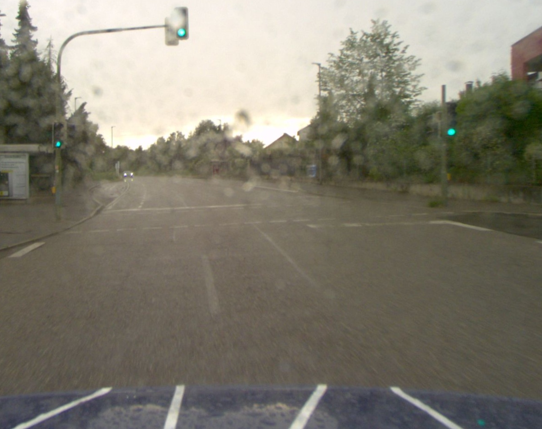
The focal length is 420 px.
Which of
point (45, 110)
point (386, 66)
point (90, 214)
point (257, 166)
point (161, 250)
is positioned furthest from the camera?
point (257, 166)

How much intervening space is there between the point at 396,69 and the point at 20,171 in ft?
76.6

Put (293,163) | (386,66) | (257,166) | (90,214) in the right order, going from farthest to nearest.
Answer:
(257,166) → (293,163) → (386,66) → (90,214)

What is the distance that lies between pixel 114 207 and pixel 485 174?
1482 centimetres

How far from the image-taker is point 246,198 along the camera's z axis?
20148 mm

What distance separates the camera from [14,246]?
875cm

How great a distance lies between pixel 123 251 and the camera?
27.8 ft

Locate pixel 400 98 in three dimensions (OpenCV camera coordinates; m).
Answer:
(7.24, -6.94, 26.46)

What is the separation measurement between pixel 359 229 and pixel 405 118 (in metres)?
14.9

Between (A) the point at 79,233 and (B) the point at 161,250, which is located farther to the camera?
(A) the point at 79,233

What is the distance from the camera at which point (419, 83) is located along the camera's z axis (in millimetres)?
28333

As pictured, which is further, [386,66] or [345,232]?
[386,66]

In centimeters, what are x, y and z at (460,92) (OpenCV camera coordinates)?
(729, -497, 1852)

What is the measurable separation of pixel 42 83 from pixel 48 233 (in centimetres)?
1494

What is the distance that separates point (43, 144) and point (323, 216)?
17010 millimetres

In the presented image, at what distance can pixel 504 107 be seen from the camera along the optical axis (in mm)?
16645

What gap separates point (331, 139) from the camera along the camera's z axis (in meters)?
30.2

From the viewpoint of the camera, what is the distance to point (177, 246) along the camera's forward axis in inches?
352

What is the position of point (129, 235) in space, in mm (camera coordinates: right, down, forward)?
(-3717, 573, 10404)

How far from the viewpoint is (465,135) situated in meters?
17.5

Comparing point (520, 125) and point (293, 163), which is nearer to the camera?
point (520, 125)

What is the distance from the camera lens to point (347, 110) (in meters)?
28.2

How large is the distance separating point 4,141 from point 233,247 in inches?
734
